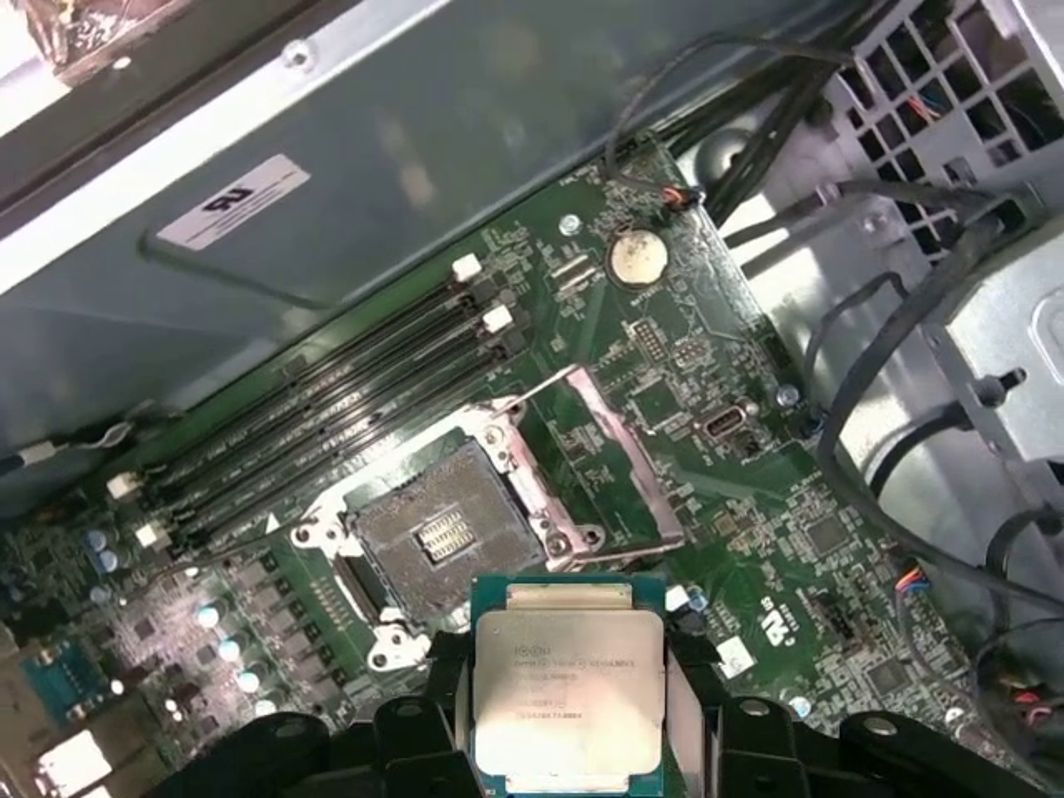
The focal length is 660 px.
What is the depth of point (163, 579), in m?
0.26
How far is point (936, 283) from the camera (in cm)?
16.8
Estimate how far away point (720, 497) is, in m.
0.24
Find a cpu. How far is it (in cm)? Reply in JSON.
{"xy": [569, 695], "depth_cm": 14.3}
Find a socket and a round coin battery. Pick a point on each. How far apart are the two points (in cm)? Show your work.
Socket: pixel (441, 536), depth ≈ 24.8 cm
Round coin battery: pixel (632, 253), depth ≈ 23.6 cm
Gap in the image plane ≈ 12.5 cm
Depth gap = 24.8 − 23.6 = 1.2 cm
Total distance = √(gap in the image plane² + depth gap²) = √(12.5² + 1.2²) = 12.6 cm
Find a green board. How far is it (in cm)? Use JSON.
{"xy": [782, 551], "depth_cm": 24.5}
